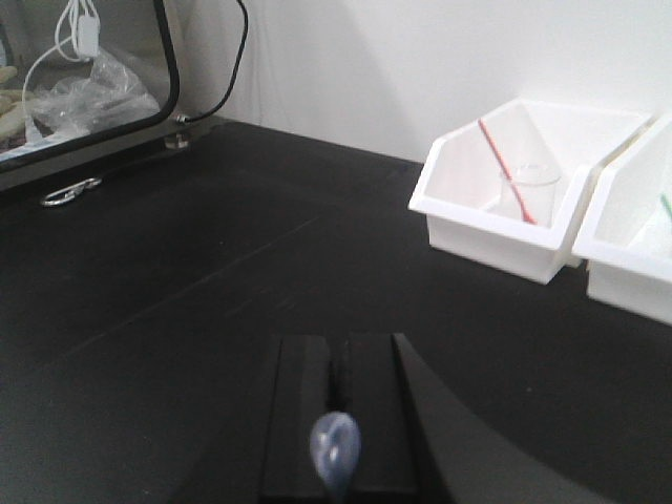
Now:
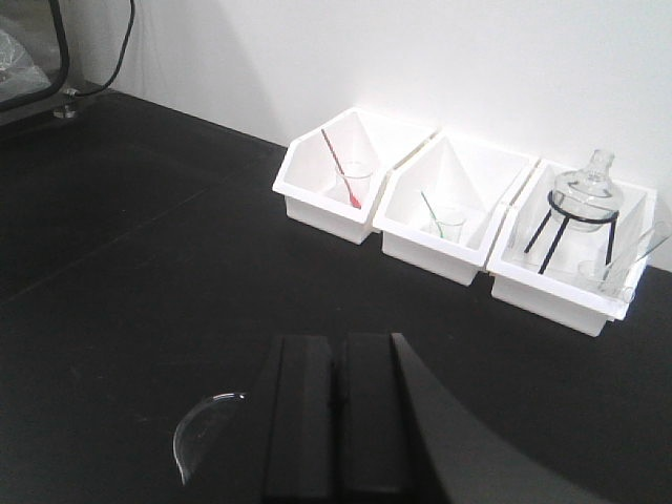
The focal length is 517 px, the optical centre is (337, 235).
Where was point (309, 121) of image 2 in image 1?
[454, 126]
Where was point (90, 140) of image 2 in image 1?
[199, 168]
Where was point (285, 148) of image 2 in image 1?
[421, 163]
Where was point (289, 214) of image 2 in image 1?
[432, 243]
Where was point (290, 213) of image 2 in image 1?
[434, 241]
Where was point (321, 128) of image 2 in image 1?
[478, 121]
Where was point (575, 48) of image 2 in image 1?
out of view
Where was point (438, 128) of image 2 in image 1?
[657, 112]
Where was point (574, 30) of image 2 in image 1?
out of view
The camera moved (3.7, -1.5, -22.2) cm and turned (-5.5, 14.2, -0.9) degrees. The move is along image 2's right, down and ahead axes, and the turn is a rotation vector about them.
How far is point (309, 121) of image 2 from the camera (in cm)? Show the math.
Match in image 1: (454, 126)
Lens distortion: small
Corrected for the turn = (454, 126) rotated by (5.5, -14.2, 0.9) degrees = (327, 77)
Disparity in y = 77 - 121 = -44 px
Pixels from centre = 77 - 235 = -158 px
Depth = (focal length * move down - pixels from centre * move ahead) / disparity = (517 * (-1.5) - (-158) * (-22.2)) / (-44) = (-775.5 - 3507.6) / (-44) = -4283.1 / (-44) = 97.3 cm
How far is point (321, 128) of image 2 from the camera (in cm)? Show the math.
Match in image 1: (478, 121)
Lens distortion: small
Corrected for the turn = (478, 121) rotated by (5.5, -14.2, 0.9) degrees = (350, 74)
Disparity in y = 74 - 128 = -54 px
Pixels from centre = 74 - 235 = -161 px
Depth = (focal length * move down - pixels from centre * move ahead) / disparity = (517 * (-1.5) - (-161) * (-22.2)) / (-54) = (-775.5 - 3574.2) / (-54) = -4349.7 / (-54) = 80.5 cm
